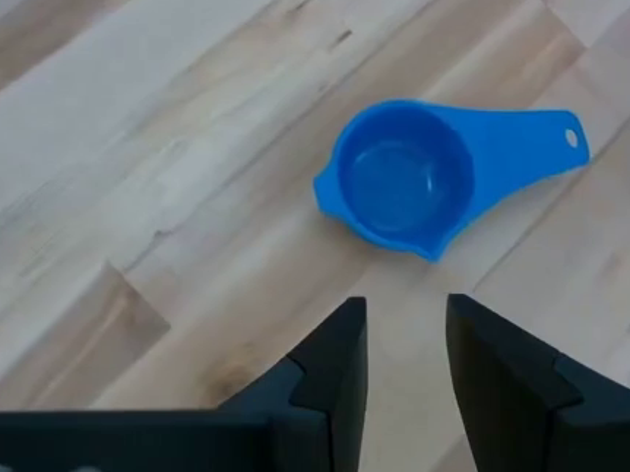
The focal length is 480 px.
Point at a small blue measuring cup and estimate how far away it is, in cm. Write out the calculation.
Location: (431, 161)
Opposite edges: (446, 247), (456, 108)
Size in the image = sqrt((456 - 446)**2 + (247 - 108)**2) = 139 px
True size ~ 6.2 cm
Depth = focal length * true size / size in the image = 480 * 6.2 / 139 = 21.4 cm
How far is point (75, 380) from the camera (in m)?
0.199
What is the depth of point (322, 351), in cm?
7.6
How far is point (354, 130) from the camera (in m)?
0.204
